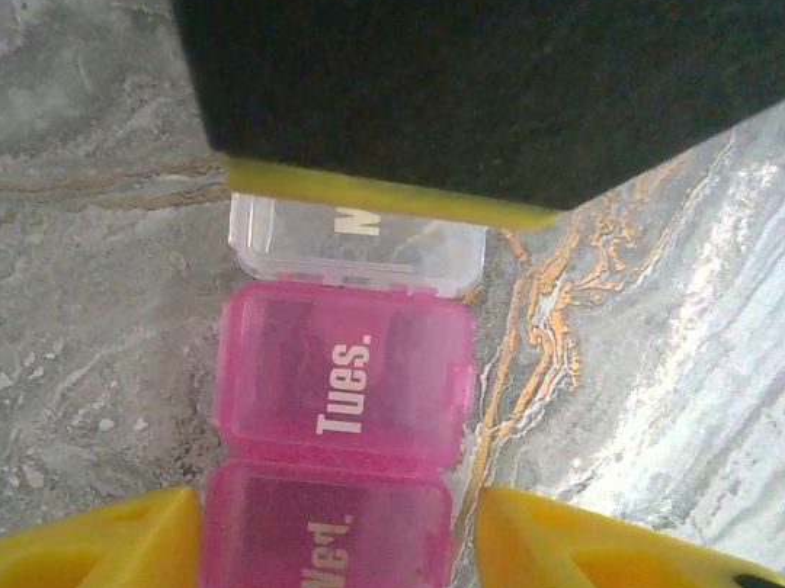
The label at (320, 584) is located 1 centimeter from the end effector's fingertips.
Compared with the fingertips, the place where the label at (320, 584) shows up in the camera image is lower.
